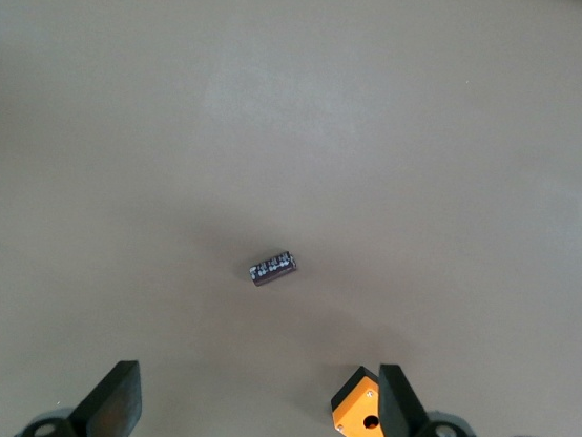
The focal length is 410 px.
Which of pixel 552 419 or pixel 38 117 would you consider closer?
pixel 38 117

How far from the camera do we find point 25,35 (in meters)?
0.542

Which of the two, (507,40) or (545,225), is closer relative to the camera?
(507,40)

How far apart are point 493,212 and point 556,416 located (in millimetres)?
342

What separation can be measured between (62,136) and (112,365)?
343mm

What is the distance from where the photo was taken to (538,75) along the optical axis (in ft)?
1.801

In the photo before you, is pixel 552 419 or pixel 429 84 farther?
pixel 552 419

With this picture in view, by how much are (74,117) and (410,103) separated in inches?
18.13

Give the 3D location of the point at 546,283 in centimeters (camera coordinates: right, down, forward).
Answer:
(37.5, 9.5, 58.9)

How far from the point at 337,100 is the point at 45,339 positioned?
555 millimetres

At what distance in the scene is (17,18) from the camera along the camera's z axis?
53.9 cm

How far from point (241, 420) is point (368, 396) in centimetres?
20.7

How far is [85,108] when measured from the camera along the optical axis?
555 mm

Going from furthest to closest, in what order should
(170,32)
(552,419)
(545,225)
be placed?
1. (552,419)
2. (545,225)
3. (170,32)

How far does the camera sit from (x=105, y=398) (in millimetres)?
121

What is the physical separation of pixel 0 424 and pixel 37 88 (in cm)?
51.6

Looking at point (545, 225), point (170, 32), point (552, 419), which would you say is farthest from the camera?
point (552, 419)

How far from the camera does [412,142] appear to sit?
0.562m

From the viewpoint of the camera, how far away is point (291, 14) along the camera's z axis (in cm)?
53.8

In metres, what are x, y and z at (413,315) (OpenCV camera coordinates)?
(0.181, 0.144, 0.597)

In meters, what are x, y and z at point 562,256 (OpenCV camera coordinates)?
(0.394, 0.056, 0.584)

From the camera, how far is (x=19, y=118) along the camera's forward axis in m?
0.558

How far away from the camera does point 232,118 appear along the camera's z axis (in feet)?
1.828
